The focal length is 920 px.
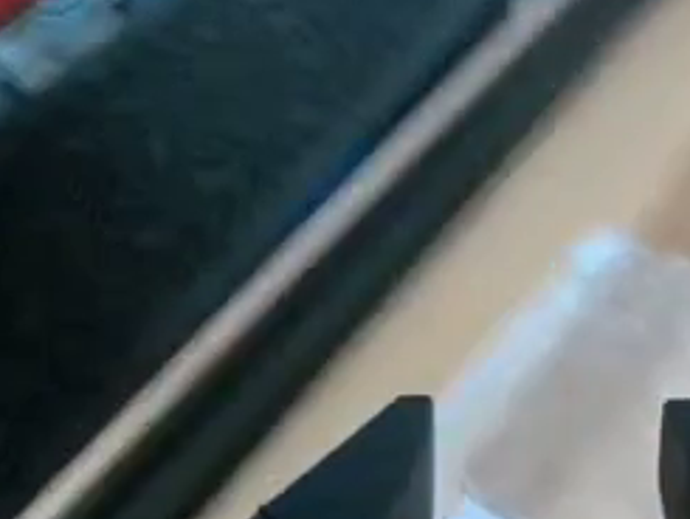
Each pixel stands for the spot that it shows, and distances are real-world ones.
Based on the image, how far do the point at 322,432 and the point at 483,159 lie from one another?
0.11 m

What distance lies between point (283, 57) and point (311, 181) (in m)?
0.14

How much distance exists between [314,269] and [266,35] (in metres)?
0.43

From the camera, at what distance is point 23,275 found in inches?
21.14

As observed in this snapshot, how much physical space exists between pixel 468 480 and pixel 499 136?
0.13 meters

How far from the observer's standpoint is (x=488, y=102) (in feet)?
1.04

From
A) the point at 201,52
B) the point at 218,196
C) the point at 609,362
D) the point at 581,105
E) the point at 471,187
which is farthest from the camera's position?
the point at 201,52

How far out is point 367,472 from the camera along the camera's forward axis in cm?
8.2

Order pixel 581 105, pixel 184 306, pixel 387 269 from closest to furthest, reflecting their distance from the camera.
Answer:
pixel 387 269 < pixel 581 105 < pixel 184 306

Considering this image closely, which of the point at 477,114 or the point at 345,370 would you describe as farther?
the point at 477,114

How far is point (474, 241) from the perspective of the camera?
293 mm

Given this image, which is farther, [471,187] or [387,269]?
[471,187]

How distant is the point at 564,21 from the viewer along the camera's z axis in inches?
13.59

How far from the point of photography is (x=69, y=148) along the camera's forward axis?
612 mm

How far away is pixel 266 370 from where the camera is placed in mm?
256

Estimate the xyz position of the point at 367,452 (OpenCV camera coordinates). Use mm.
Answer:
(2, 18, 87)

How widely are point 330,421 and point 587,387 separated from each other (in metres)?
0.07

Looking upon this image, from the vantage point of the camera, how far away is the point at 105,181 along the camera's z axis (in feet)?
1.92

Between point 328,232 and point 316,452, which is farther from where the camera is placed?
point 328,232

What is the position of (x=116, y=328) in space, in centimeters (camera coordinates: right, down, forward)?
(-11.6, 3.6, 49.4)

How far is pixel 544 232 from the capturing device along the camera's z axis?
0.29 m

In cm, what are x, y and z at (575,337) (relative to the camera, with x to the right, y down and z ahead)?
(6.7, 2.3, 25.9)

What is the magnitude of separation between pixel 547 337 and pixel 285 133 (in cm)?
35.6
